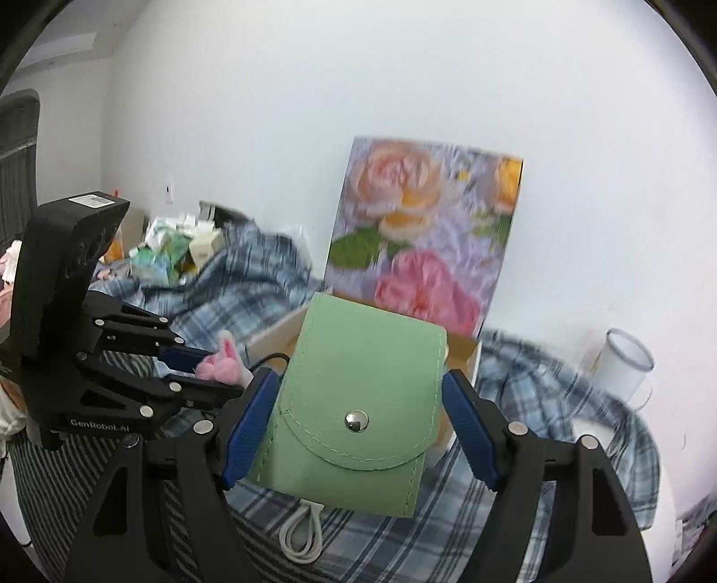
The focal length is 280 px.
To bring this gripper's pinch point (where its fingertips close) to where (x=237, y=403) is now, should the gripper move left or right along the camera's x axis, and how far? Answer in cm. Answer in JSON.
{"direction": "left", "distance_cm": 4.3}

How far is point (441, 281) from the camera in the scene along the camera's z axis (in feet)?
1.345

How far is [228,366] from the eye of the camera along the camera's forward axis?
0.487 ft

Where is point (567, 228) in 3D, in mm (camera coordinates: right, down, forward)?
(337, -114, 335)

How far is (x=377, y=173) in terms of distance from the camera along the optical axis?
436 millimetres

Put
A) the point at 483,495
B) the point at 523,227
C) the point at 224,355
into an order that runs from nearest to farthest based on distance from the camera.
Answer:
1. the point at 224,355
2. the point at 483,495
3. the point at 523,227

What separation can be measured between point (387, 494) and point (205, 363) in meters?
0.127

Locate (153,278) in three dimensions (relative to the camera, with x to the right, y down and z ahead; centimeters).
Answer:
(-38.7, -4.0, 41.5)

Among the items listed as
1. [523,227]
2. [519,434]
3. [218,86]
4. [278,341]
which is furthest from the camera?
[218,86]

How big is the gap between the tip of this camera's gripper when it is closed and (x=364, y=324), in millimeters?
25

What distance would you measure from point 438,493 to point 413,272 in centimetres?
32.0

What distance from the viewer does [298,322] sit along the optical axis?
1.223 ft

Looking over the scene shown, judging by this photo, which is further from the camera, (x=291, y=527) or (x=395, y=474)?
(x=291, y=527)

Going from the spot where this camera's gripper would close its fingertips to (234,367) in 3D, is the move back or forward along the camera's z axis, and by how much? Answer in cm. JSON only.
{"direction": "forward", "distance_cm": 2.1}

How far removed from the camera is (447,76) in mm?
330

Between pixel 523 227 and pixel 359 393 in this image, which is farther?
pixel 523 227

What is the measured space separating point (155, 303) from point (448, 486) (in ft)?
1.563

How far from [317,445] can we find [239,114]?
0.780m

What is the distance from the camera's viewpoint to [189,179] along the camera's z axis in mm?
757

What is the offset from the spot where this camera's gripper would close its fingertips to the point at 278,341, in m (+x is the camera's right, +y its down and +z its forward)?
(-0.104, 0.018, 0.213)

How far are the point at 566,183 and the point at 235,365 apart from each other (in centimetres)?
48.4

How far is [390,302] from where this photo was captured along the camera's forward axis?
45.7 centimetres

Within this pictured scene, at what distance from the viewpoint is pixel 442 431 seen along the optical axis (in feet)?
0.854

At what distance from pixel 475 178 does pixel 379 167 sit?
0.537ft

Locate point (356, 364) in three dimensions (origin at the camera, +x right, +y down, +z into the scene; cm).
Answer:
(0.0, 2.8, 11.7)

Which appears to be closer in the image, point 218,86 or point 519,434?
point 519,434

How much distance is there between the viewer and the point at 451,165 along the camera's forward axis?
0.372 m
